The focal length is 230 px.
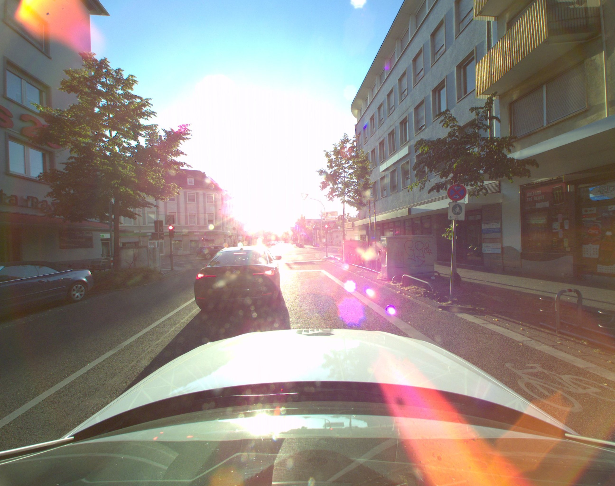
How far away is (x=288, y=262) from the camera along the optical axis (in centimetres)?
1704

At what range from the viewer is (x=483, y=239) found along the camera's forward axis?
1018 centimetres

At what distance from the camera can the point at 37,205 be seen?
10381 millimetres

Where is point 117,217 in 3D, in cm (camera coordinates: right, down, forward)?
(-882, -108, 1043)

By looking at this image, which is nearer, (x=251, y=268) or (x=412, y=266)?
(x=251, y=268)

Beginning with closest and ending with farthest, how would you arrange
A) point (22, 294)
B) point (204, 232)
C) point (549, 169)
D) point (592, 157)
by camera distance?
point (22, 294) < point (592, 157) < point (549, 169) < point (204, 232)

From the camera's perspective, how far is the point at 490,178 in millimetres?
5126

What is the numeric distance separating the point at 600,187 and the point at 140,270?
54.3 ft

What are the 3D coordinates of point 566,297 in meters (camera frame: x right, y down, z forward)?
(5.89, 1.28, 5.33)

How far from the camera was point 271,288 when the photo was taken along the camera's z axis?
15.8 ft

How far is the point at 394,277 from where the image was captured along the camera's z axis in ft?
29.1

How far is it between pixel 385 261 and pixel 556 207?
18.6ft

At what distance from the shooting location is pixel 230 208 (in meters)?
49.7

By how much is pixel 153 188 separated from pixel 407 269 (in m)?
11.1

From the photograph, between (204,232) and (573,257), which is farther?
(204,232)

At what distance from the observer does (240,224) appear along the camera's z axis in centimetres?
6081

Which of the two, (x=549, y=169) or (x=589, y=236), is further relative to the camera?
(x=549, y=169)

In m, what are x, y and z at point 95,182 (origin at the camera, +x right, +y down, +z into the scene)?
(-9.08, -2.45, 9.64)

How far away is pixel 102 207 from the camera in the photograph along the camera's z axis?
10498 mm

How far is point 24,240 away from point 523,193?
20.2 meters

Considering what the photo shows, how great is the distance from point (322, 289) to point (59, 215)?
442 inches

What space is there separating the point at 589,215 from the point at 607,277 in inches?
69.9

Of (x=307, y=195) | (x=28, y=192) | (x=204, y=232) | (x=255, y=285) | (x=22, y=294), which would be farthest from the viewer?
(x=204, y=232)
